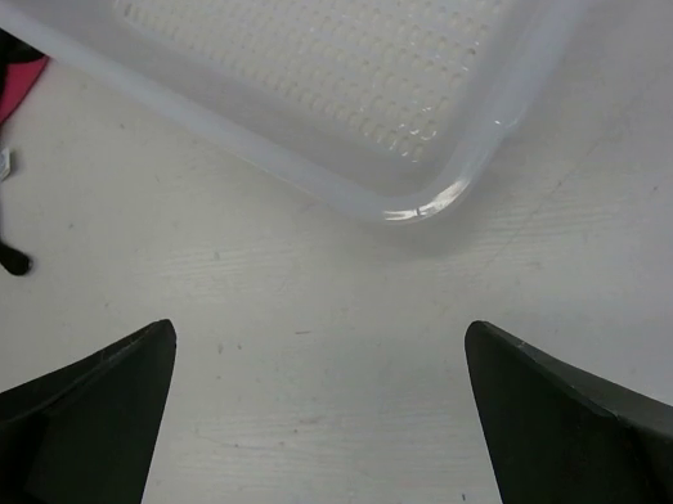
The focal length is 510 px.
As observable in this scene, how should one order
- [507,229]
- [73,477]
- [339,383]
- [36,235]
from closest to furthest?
[73,477] < [507,229] < [339,383] < [36,235]

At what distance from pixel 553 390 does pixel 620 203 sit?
232 mm

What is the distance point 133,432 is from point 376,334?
22.0 centimetres

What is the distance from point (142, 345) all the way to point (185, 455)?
273 mm

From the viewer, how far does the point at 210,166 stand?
35.9cm

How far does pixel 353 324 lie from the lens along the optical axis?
1.070 ft

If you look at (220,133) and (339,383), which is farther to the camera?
(339,383)

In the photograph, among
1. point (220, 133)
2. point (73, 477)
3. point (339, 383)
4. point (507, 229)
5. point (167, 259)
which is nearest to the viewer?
point (73, 477)

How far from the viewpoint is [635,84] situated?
28.8 cm

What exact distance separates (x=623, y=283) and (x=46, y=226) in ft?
1.347

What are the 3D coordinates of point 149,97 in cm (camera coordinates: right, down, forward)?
(-9.4, -7.8, 25.5)

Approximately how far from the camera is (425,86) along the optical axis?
1.038 ft

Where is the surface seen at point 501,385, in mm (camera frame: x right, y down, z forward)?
(40, 32, 123)

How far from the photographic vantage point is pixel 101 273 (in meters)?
0.382

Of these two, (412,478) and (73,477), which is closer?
(73,477)

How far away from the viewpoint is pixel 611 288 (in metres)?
0.286

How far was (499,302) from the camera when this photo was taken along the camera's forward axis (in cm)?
30.2

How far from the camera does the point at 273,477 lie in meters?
0.336

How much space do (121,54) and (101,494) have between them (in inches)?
10.73

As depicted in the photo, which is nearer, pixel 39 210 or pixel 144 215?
pixel 144 215

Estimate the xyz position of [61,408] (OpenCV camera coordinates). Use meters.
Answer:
(-0.047, 0.027, 0.083)

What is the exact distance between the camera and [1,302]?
1.339 ft

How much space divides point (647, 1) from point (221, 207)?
28.4 cm
